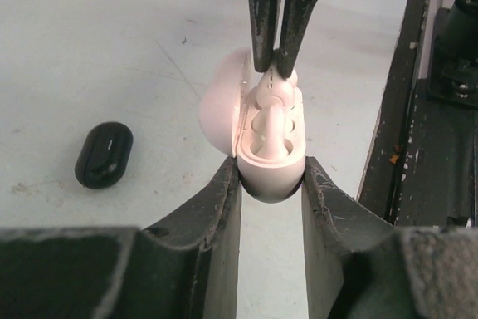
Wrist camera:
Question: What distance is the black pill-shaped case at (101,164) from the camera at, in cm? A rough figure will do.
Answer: Approximately 29 cm.

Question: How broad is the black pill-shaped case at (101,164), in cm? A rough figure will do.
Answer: Around 4 cm across.

